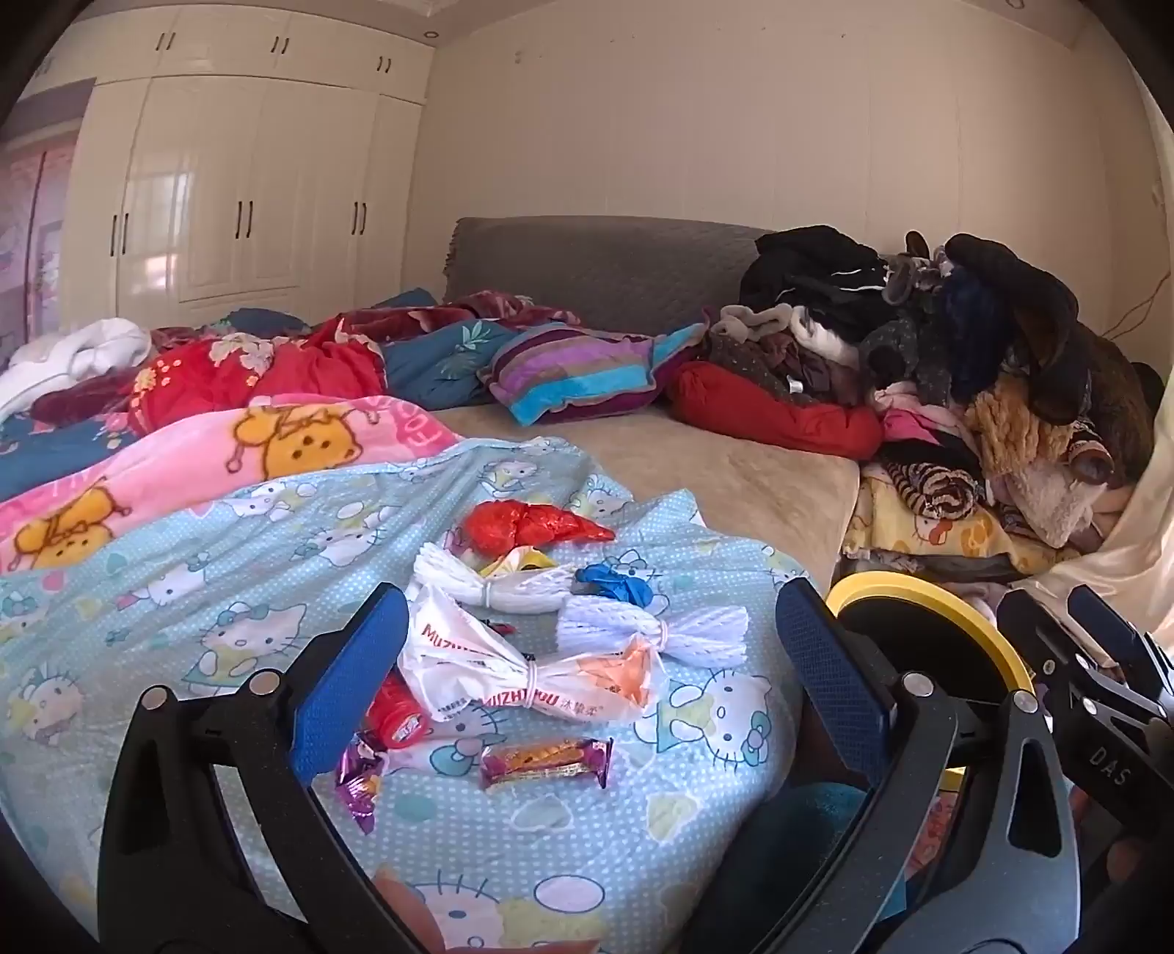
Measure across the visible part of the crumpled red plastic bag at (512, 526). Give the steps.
True size: about 12.5 cm
Edge pixels: (459, 534), (581, 517)
Size in the image = sqrt((581 - 459)^2 + (534 - 517)^2) = 123 px
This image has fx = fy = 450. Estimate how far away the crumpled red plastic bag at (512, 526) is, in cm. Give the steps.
Depth = focal length * true size / size in the image = 450 * 12.5 / 123 = 45.7 cm
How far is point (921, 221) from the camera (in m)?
1.194
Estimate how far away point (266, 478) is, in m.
0.500
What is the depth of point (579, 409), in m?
0.916
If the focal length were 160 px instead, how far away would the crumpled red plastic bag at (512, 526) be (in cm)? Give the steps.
Depth = focal length * true size / size in the image = 160 * 12.5 / 123 = 16.3 cm
